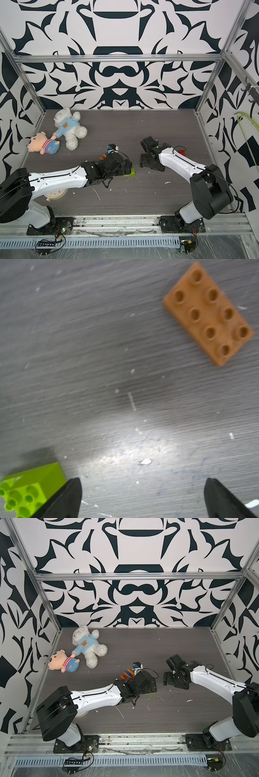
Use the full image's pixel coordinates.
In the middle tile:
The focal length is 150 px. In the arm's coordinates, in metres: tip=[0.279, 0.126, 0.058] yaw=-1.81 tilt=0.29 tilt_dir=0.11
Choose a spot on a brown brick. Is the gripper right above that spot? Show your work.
Brown brick: pixel (207, 314)
Going straight down, the gripper lands at: (154, 447)
Gap right in the image ≈ 0.037 m
Gap up in the image ≈ 0.101 m
Image right, in the arm's axes = (cos(yaw), sin(yaw)) = (cos(-1.81), sin(-1.81)) = (-0.237, -0.972)
Image up, in the arm's axes = (-sin(yaw), cos(yaw)) = (0.972, -0.237)
Move = gap right * image right + gap up * image up = 0.037 * (-0.237, -0.972) + 0.101 * (0.972, -0.237) = (0.089, -0.060) m
New position = tip + move = (0.279, 0.126) + (0.089, -0.060) = (0.368, 0.066) m
Distance to move = sqrt(0.089^2 + (-0.060)^2) = 0.107 m
Lined up (within 0.02 m)? 0.107 >= 0.02, so no
